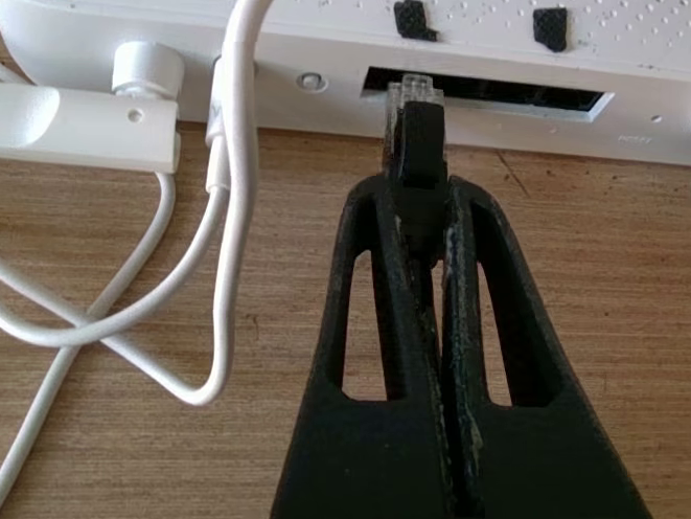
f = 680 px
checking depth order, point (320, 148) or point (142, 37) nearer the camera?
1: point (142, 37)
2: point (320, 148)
1
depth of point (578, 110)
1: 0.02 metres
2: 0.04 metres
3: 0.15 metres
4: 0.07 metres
3
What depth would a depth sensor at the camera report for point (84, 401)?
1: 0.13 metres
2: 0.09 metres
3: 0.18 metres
1
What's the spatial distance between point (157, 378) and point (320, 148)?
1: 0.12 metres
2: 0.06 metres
2
